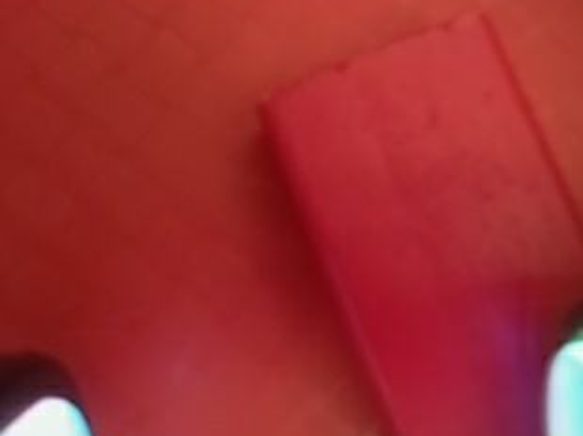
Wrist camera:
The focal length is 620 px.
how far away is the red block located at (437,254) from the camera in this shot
7.1 cm

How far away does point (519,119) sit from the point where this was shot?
7.3 cm

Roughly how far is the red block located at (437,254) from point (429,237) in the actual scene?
0.2 cm

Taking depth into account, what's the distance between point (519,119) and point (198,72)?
4.4 cm

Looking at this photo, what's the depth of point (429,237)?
7.2 cm

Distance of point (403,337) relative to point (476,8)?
4.8 cm

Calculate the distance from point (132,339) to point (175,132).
2.8 cm

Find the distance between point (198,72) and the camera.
8.6 cm

